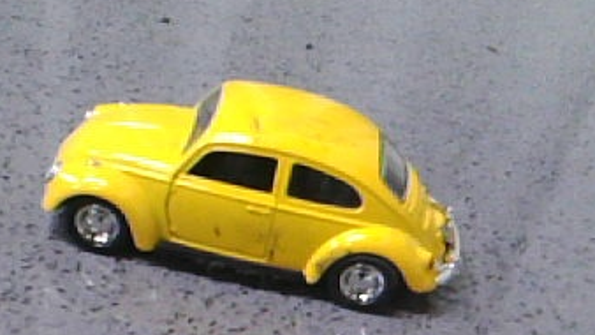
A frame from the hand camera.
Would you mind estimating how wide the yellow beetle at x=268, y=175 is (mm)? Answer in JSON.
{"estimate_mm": 45}
